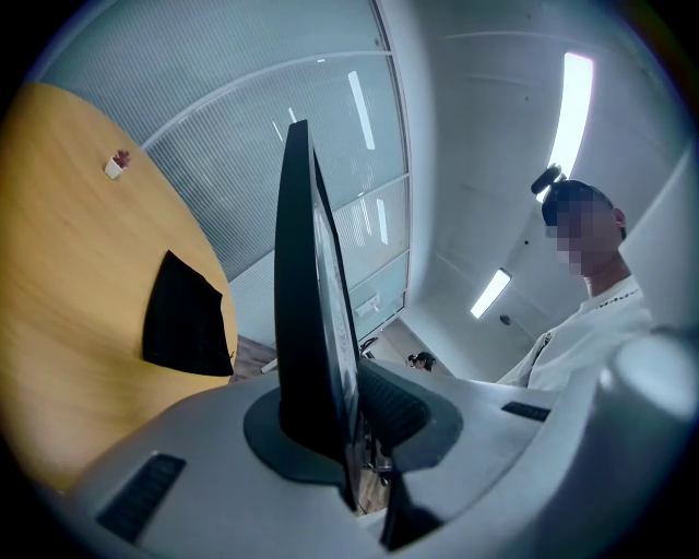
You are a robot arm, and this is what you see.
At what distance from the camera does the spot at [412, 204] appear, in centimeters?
about 179.5 centimeters
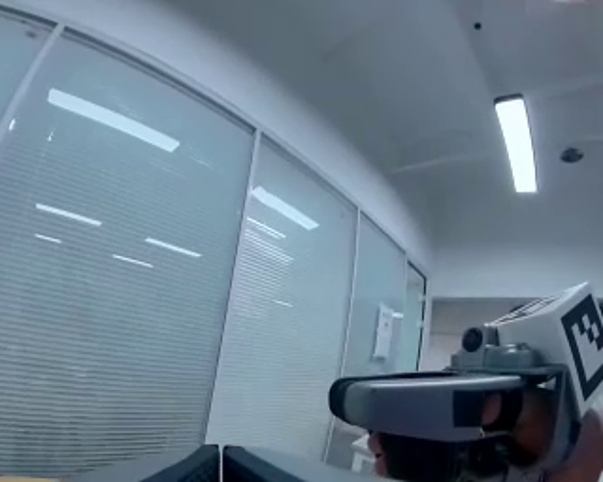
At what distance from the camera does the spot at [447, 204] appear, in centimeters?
about 408.5 centimeters
